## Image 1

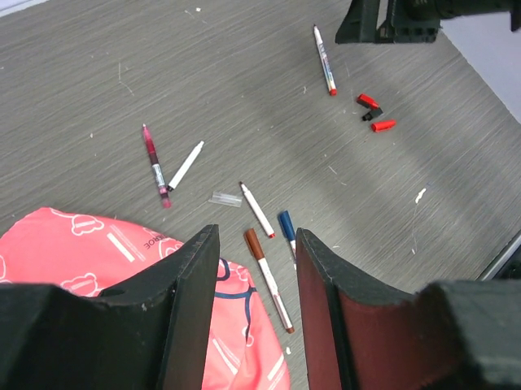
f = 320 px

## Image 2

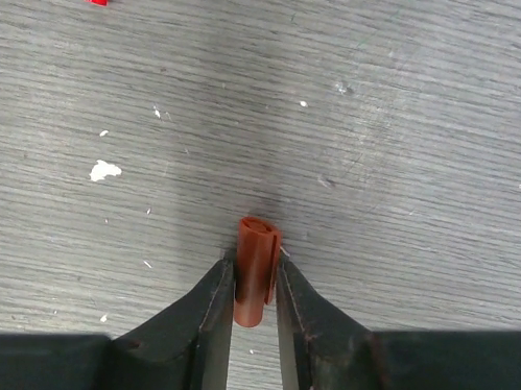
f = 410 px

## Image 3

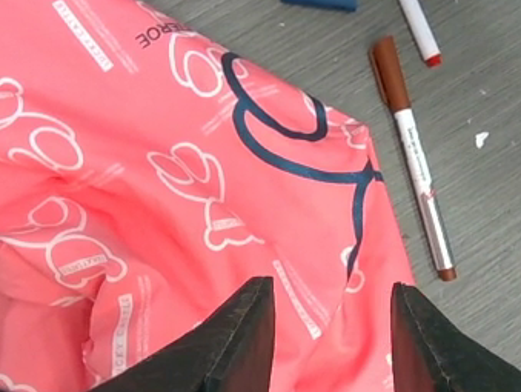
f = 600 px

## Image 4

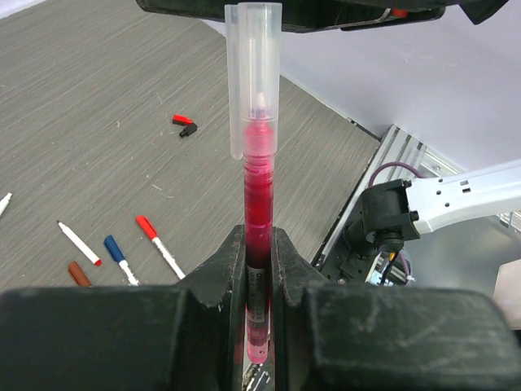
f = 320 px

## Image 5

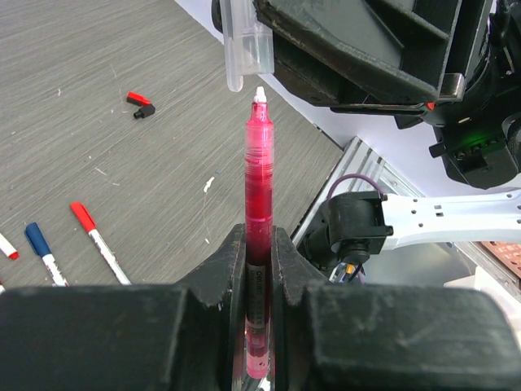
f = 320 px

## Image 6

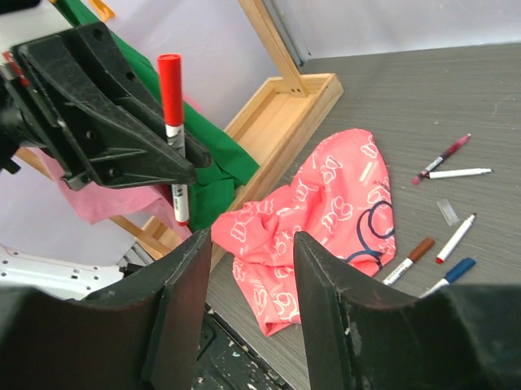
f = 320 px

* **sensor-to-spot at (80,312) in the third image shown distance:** 11.2 inches
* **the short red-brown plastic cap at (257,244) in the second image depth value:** 5.3 inches
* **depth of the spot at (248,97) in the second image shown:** 4.9 inches
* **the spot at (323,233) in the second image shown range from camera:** 5.6 inches
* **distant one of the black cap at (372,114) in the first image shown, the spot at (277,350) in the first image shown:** The black cap at (372,114) in the first image shown
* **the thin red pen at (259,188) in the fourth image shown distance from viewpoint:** 4.0 inches
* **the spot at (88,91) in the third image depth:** 12.1 inches
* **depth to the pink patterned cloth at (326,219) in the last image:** 19.3 inches
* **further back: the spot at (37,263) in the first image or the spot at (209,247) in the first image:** The spot at (37,263) in the first image
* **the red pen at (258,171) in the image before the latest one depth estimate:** 4.1 inches
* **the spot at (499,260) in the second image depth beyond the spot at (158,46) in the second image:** 1.1 inches
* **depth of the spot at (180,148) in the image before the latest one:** 19.6 inches
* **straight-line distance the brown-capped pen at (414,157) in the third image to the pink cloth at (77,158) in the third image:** 6.8 inches
